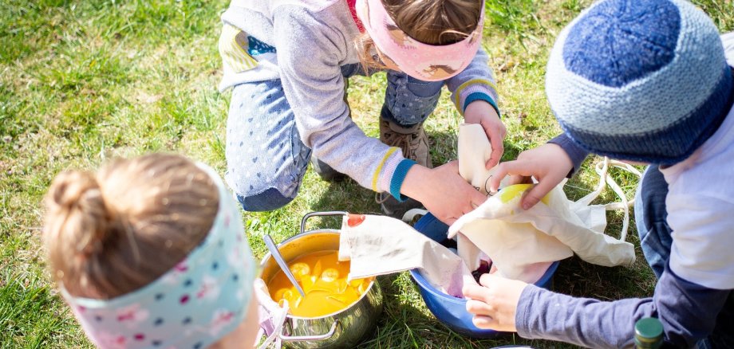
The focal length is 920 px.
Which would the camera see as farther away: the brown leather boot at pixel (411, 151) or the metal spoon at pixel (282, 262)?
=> As for the brown leather boot at pixel (411, 151) and the metal spoon at pixel (282, 262), the farther away is the brown leather boot.
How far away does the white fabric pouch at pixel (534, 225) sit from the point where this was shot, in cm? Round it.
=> The distance from the camera to the white fabric pouch at pixel (534, 225) is 138 centimetres.
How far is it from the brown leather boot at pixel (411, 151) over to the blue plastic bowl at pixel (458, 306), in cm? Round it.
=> Taking depth into account, the brown leather boot at pixel (411, 151) and the blue plastic bowl at pixel (458, 306) are 43 centimetres apart.
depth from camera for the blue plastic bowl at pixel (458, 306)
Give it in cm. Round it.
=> Measured from the camera, the blue plastic bowl at pixel (458, 306) is 137 centimetres away.
